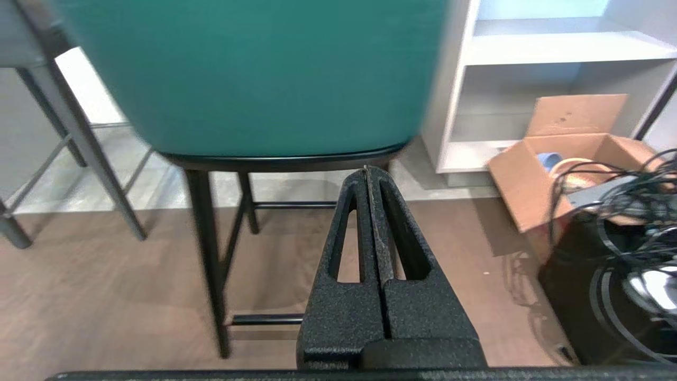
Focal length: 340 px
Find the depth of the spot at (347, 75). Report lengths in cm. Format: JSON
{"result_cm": 31.3}
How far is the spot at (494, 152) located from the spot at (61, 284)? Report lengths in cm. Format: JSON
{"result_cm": 136.0}
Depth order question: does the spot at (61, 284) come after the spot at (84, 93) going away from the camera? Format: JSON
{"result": false}
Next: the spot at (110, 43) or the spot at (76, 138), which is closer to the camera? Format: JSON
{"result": "spot at (110, 43)"}
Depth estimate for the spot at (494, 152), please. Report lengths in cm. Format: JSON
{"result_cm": 112.8}
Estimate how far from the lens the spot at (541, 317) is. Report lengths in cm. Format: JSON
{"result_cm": 82.3}
